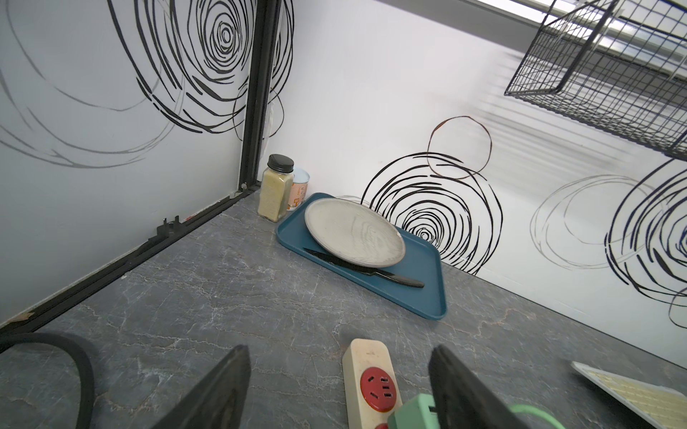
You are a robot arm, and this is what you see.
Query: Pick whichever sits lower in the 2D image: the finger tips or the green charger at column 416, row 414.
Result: The green charger at column 416, row 414.
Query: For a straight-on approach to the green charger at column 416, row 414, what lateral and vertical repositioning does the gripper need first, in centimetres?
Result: 5.6 centimetres to the right, then 11.6 centimetres down.
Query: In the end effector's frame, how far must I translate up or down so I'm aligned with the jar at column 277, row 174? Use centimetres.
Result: 3.3 centimetres down.
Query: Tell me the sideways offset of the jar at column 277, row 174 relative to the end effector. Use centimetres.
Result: 10.6 centimetres to the left.
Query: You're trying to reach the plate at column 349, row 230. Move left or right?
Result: Right.
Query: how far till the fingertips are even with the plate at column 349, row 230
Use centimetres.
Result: 35.3 centimetres.
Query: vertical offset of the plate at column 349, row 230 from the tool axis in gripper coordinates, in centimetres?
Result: 14.9 centimetres down.
